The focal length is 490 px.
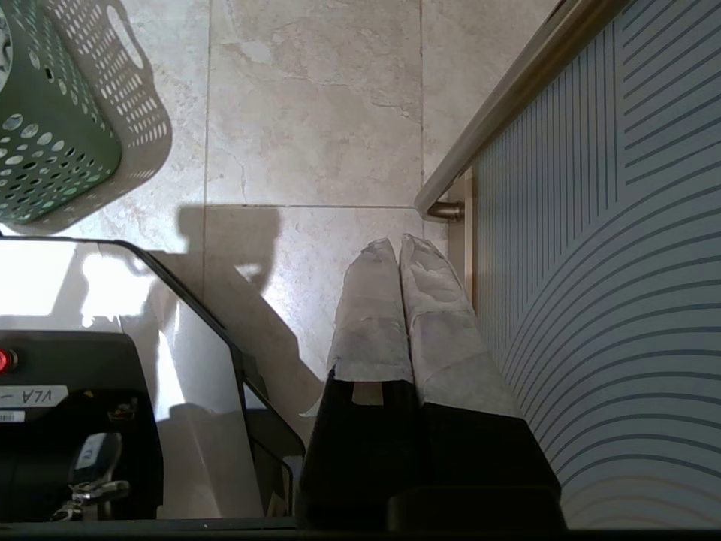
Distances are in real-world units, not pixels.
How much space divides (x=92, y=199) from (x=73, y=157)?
143mm

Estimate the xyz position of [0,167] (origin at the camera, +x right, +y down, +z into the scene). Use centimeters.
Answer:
(-38.4, -10.9, 50.2)

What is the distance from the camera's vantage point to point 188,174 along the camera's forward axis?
0.722 m

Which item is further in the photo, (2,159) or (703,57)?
(2,159)

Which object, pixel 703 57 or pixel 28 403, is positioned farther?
pixel 28 403

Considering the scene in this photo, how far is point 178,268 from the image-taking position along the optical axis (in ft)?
2.345

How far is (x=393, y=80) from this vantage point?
747 millimetres

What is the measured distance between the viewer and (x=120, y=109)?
72.3 cm

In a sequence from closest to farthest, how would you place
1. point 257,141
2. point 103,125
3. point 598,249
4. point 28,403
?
point 598,249 < point 28,403 < point 103,125 < point 257,141

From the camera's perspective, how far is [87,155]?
0.607 metres

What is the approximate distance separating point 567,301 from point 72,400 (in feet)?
1.517

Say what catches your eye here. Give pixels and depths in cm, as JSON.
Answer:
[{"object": "striped panel", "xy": [663, 264], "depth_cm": 26.7}]

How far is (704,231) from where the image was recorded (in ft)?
0.779

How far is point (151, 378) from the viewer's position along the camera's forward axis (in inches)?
18.31

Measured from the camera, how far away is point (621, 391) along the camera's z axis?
0.996ft

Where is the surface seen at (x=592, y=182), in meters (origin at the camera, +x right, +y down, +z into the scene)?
(0.164, -0.063, 0.343)

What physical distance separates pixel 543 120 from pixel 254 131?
0.451 meters

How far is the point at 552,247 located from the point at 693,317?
0.167 metres
